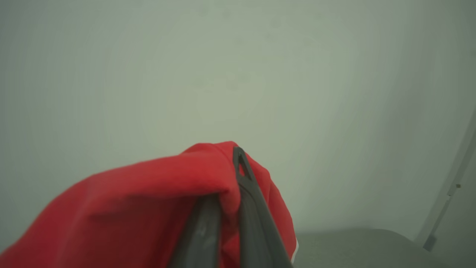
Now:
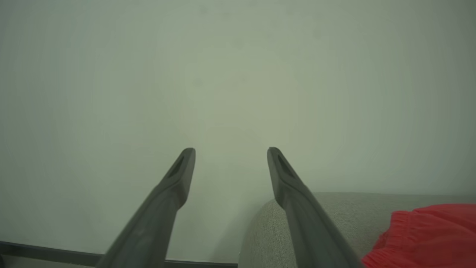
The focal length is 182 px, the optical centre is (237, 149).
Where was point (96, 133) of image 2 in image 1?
out of view
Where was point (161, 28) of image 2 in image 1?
[48, 126]
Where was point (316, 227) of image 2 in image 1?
on the gripper
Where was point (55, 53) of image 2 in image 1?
out of view
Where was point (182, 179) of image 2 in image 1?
on the gripper
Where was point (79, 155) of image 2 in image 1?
out of view
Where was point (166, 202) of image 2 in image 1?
on the gripper
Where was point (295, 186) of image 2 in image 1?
on the gripper
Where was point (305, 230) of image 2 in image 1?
on the gripper
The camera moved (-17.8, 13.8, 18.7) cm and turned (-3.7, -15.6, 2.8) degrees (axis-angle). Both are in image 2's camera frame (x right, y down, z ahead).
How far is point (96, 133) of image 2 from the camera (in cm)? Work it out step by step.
In image 1: out of view, so can't triangulate
Depth ≈ 36.0 cm
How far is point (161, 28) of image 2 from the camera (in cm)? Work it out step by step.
In image 1: (48, 126)
Lens distortion: too large to triangulate
Depth ≈ 29.3 cm
